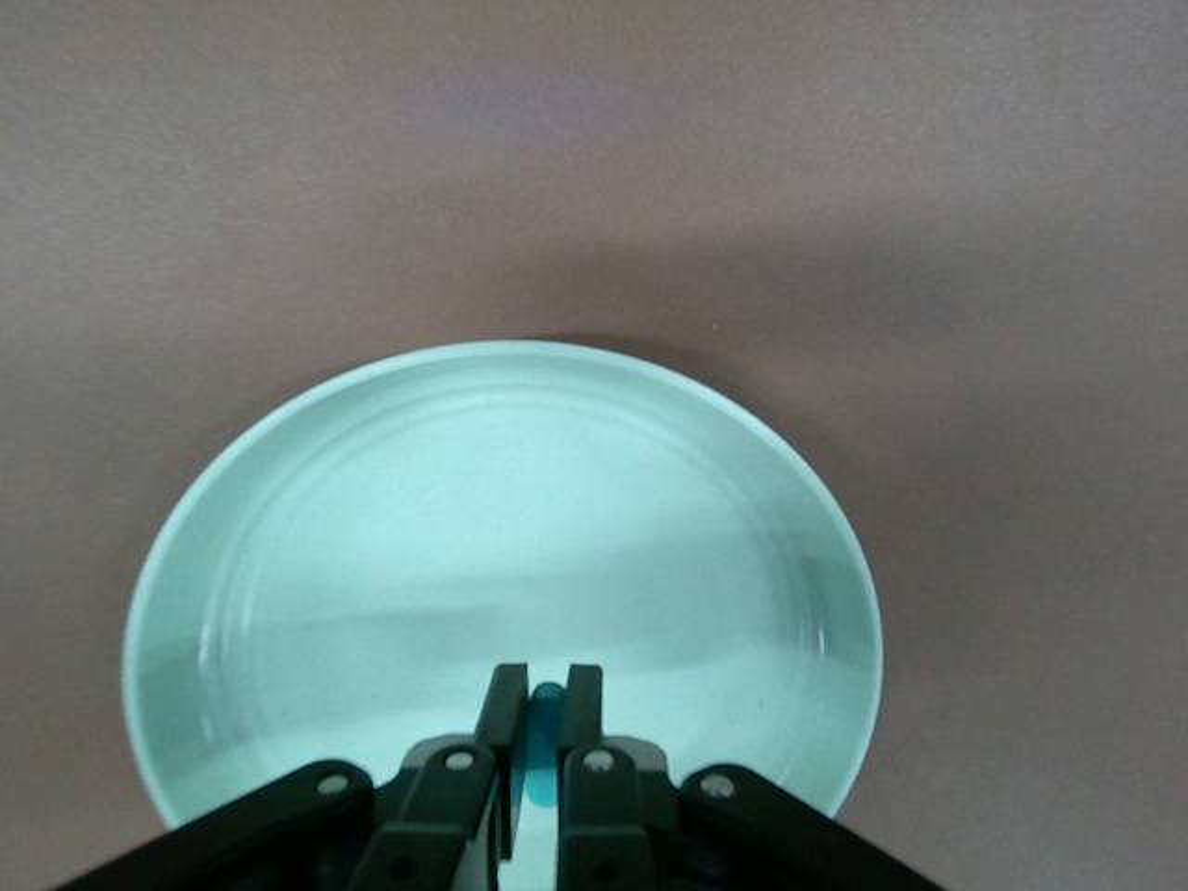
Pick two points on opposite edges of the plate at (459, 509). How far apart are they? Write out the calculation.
Real span ≈ 18.3 cm
Opposite edges: (138, 586), (869, 573)
Span in the image = √((869 - 138)² + (586 - 573)²) = 731 px
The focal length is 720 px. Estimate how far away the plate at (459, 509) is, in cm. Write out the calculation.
Depth = focal length × real span / span in the image = 720 × 18.3 / 731 = 18.0 cm
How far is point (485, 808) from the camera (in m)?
0.108
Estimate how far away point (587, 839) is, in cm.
9.2
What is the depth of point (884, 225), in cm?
18.7
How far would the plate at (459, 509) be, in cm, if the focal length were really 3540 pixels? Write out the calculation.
Depth = focal length × real span / span in the image = 3540 × 18.3 / 731 = 88.6 cm
